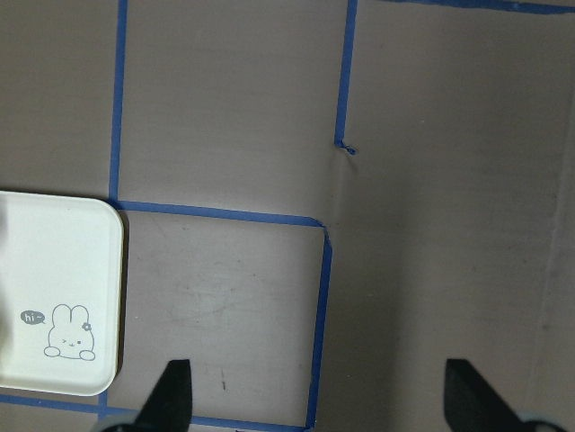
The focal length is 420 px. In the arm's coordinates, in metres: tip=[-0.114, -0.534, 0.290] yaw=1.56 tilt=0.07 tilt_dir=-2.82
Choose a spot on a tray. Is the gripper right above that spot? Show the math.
Tray: at (60, 242)
Spot straight below the gripper: (310, 258)
Error right in the image ~ -0.279 m
Error up in the image ~ 0.021 m
Image right, in the arm's axes = (cos(yaw), sin(yaw)) = (cos(1.56), sin(1.56)) = (0.011, 1.000)
Image up, in the arm's axes = (-sin(yaw), cos(yaw)) = (-1.000, 0.011)
Move = error right * image right + error up * image up = -0.279 * (0.011, 1.000) + 0.021 * (-1.000, 0.011) = (-0.024, -0.279) m
Goal = tip + move = (-0.114, -0.534) + (-0.024, -0.279) = (-0.138, -0.813) m
Distance to move = sqrt((-0.024)**2 + (-0.279)**2) = 0.280 m
Lined up (within 0.02 m)? 0.280 >= 0.02, so no
